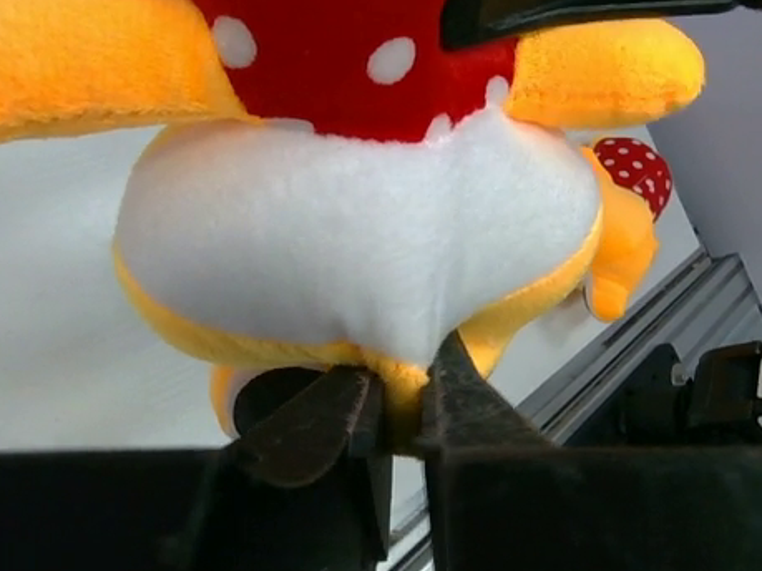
How far is it from the fingertips to the toy at x=354, y=193? (Unit: cm) No need to be exact.
Answer: 5 cm
